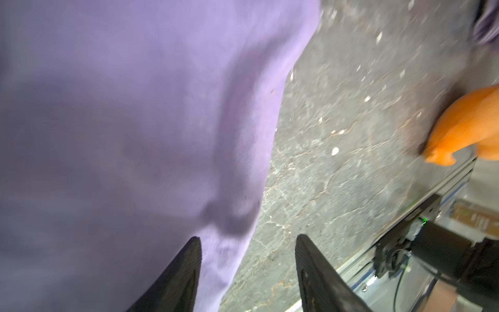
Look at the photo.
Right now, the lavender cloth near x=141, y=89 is 4 inches from the gripper tips.
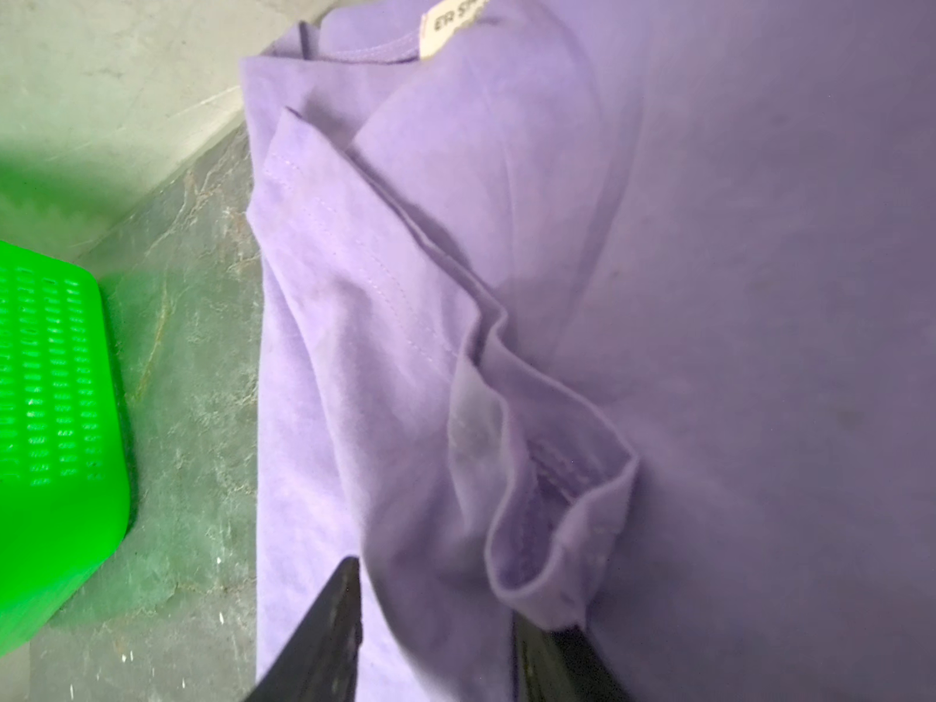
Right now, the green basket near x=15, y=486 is 9 inches from the gripper tips.
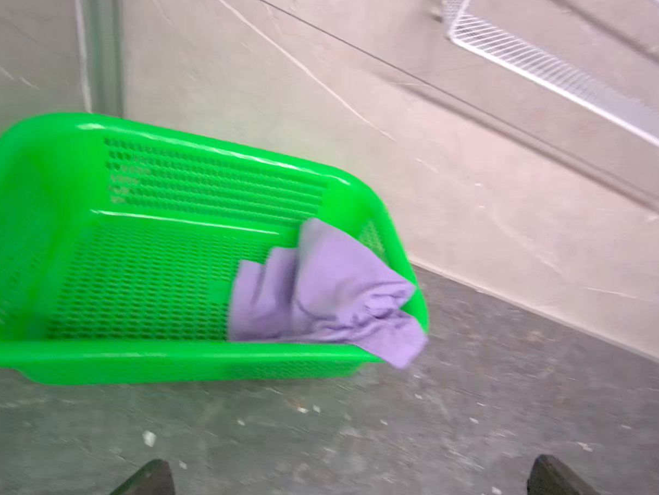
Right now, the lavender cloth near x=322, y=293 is 11 inches from the gripper tips.
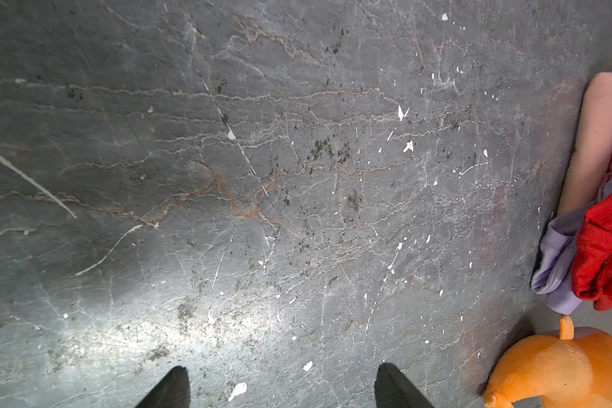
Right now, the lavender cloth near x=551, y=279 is 17 inches from the gripper tips.
